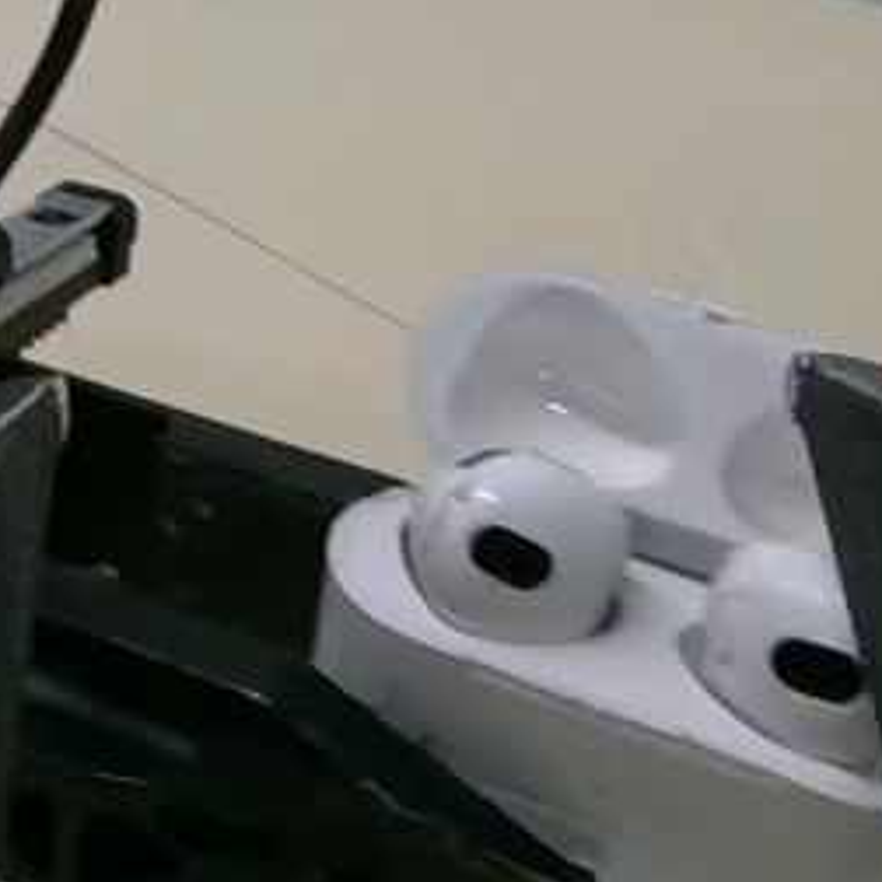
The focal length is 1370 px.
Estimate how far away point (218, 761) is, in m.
0.107
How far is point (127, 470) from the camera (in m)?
0.148
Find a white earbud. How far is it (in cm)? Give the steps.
Pixel: (778, 649)
Opposite edges: (750, 548), (794, 750)
Apparent size = sqrt((794 - 750)**2 + (750 - 548)**2) = 207 px
Physical size ~ 1.5 cm
Depth = focal length * physical size / apparent size = 1370 * 1.5 / 207 = 9.9 cm
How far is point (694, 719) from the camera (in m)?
0.099
